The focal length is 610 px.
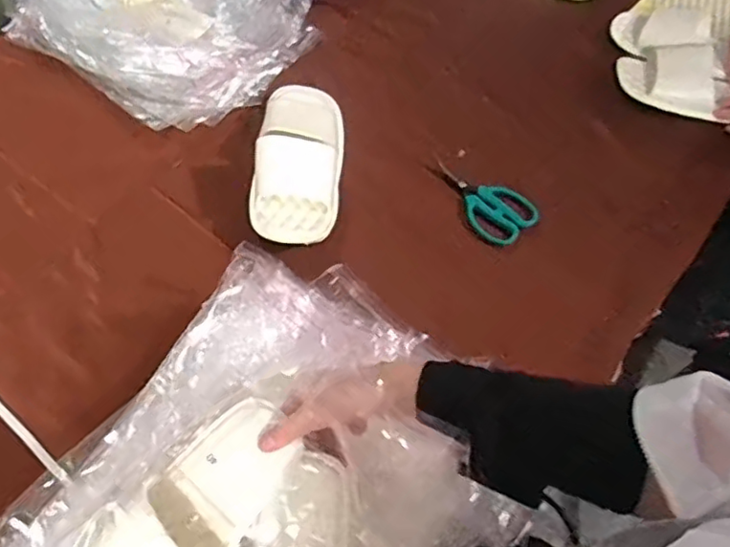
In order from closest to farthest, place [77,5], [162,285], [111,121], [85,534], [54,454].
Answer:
1. [85,534]
2. [54,454]
3. [162,285]
4. [111,121]
5. [77,5]

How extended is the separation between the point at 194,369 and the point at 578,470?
34.4 centimetres

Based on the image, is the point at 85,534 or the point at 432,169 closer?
the point at 85,534

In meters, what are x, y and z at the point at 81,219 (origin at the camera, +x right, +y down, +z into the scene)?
(-0.352, -0.067, 0.741)

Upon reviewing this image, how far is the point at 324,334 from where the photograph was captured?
623mm

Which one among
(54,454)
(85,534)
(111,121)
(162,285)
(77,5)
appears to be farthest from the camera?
(77,5)

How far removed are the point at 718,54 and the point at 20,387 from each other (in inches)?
41.92

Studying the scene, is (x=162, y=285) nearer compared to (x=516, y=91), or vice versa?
(x=162, y=285)

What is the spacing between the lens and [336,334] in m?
0.624

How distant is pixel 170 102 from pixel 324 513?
61.4 centimetres

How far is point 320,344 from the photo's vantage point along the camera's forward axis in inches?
24.45

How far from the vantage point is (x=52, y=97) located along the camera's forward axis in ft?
2.767

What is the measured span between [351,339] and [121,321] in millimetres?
272

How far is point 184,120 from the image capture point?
0.832 meters

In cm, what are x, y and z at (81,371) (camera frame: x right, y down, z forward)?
(-31.1, 10.8, 65.0)

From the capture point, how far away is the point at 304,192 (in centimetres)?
75.6

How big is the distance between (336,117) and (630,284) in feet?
1.451

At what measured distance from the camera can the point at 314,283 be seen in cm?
64.4

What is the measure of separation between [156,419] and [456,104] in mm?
607

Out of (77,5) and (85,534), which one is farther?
(77,5)

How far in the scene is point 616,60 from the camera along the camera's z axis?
991mm

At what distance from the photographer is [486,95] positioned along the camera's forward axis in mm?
921

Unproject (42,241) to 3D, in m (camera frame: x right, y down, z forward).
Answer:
(-0.393, -0.039, 0.723)
